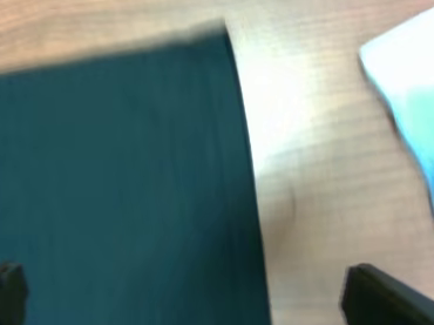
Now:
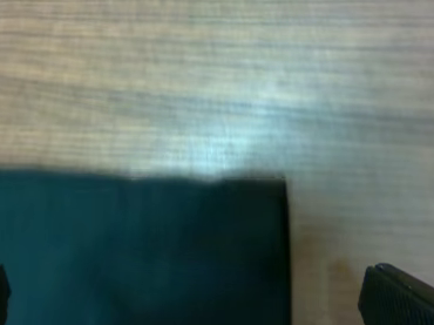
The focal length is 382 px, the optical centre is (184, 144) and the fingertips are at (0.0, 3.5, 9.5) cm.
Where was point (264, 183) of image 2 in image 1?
[211, 23]
